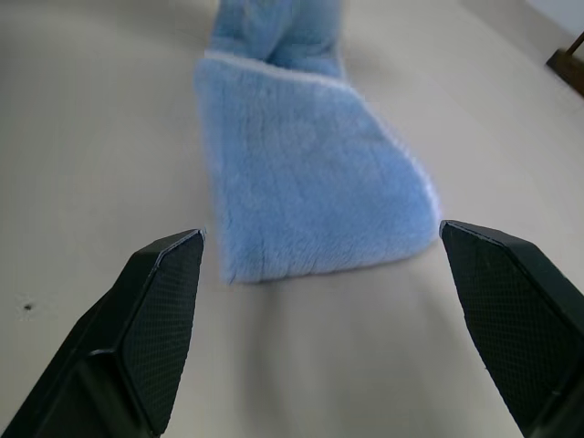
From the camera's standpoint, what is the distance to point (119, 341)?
5.8 centimetres

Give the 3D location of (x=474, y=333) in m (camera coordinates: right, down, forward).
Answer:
(0.045, 0.028, 0.086)

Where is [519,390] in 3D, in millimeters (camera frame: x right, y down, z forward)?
(45, 33, 69)

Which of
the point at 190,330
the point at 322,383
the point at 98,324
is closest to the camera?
the point at 98,324

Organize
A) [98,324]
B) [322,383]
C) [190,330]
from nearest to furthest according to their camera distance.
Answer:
[98,324] → [190,330] → [322,383]

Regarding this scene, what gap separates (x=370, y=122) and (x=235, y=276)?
137 mm

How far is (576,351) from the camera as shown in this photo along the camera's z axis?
0.057 meters

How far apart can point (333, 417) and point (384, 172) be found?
127 mm

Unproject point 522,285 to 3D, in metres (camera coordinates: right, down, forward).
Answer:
(0.045, 0.013, 0.068)

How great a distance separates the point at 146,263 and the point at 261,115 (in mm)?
153

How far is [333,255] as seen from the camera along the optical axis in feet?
0.537

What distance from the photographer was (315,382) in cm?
13.9

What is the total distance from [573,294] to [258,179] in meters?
0.136

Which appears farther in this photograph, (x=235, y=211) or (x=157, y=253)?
(x=235, y=211)

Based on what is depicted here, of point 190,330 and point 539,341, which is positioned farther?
point 190,330

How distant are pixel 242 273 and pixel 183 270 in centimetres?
6.9

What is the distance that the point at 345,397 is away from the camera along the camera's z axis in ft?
0.449

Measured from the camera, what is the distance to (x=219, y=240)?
0.164m

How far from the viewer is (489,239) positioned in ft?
0.262

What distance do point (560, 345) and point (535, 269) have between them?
0.014m

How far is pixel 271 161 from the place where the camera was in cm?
18.8

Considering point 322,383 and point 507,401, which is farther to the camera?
point 322,383

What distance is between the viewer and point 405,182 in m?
0.202
